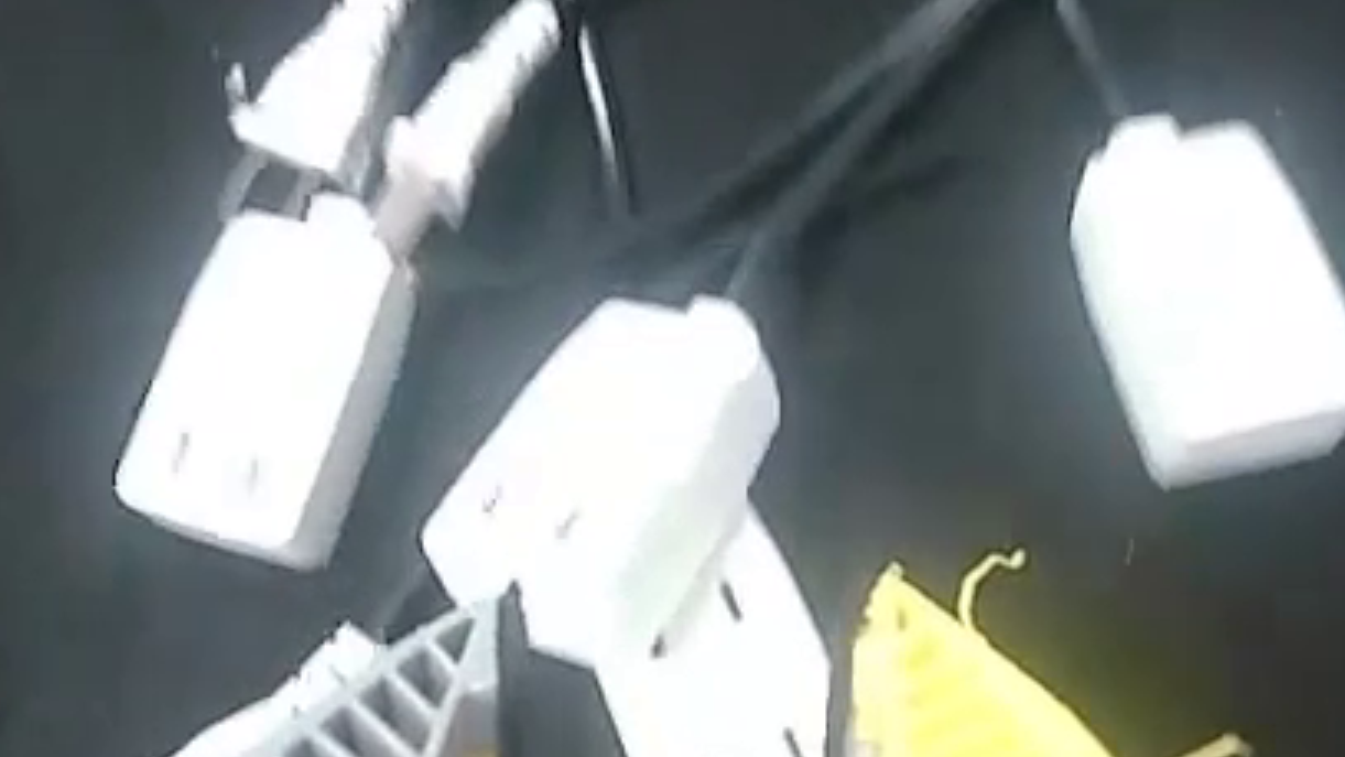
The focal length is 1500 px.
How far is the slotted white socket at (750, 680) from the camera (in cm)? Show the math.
Real size: about 3.1 cm
Opposite edges: (615, 733), (825, 652)
Size in pixels = sqrt((825 - 615)^2 + (733 - 652)^2) = 225 px
Distance from the camera = focal length * real size / size in pixels = 1500 * 3.1 / 225 = 20.7 cm
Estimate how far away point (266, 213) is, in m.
0.265
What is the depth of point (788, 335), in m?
0.248
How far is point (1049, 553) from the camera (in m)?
0.229
